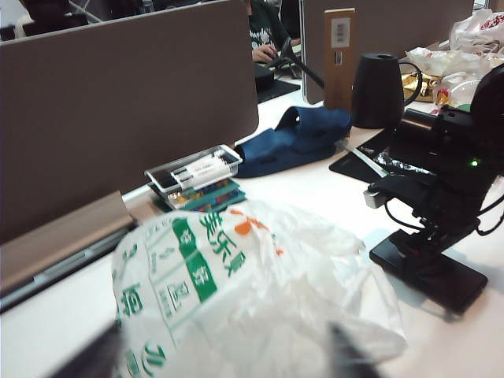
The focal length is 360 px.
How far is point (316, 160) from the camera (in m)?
0.830
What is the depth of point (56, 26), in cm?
273.7
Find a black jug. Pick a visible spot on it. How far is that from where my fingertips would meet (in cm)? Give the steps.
Where the fingertips would meet: pixel (223, 333), depth ≈ 9.5 cm
Black jug: pixel (378, 90), depth ≈ 90.8 cm
Forward = object depth − fingertip depth = 90.8 − 9.5 = 81.3 cm
Right of the fingertips ≈ 31.2 cm
Down from the fingertips ≈ -29.1 cm
Distance = √(forward² + right² + down²) = √(81.3² + 31.2² + (-29.1)²) = 91.8 cm
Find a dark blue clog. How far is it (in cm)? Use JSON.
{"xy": [295, 138], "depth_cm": 79.2}
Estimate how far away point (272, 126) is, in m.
1.046
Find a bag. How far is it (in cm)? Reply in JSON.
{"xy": [268, 287], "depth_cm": 26.0}
